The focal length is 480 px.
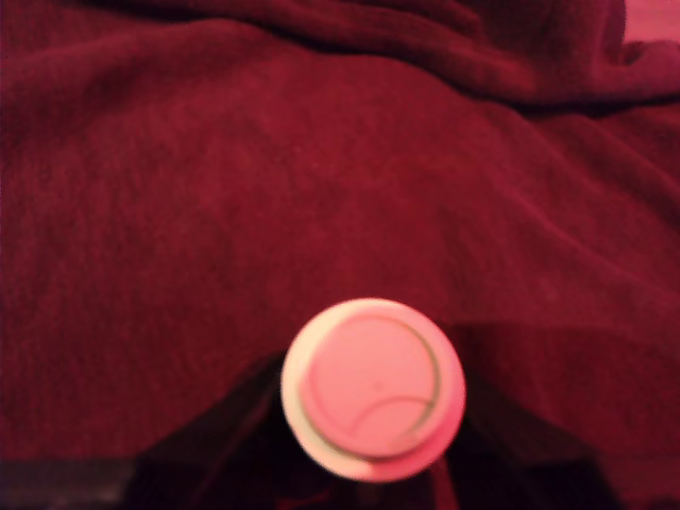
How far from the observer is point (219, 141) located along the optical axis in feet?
0.51

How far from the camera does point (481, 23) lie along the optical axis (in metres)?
0.21

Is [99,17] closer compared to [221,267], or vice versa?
[221,267]

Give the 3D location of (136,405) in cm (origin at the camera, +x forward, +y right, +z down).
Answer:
(11.3, -4.8, 3.4)

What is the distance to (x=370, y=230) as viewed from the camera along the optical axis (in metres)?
0.16

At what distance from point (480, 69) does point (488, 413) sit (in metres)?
0.16

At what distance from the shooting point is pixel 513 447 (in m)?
0.08

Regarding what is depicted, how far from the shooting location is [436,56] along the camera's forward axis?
7.94 inches

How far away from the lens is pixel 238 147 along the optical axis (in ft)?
0.51

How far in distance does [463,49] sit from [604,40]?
5.9 cm

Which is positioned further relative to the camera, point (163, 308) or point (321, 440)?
point (163, 308)

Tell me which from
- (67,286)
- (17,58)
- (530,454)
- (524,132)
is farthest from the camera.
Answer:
(524,132)

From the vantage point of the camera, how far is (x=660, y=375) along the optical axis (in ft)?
0.52

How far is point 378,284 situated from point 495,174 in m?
0.07

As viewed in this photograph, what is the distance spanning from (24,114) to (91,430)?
0.09 m

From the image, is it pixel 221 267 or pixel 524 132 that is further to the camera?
pixel 524 132

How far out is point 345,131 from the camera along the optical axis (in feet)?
0.57

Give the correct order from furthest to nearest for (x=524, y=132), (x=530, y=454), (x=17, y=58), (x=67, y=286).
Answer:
(x=524, y=132) > (x=17, y=58) > (x=67, y=286) > (x=530, y=454)

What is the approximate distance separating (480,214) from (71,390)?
0.447 feet

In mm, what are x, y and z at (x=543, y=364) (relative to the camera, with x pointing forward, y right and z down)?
(149, 62, 33)

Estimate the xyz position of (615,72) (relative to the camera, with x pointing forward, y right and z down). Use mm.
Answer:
(206, 117, -80)

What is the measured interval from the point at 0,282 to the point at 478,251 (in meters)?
0.14

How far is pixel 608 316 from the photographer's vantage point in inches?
6.53
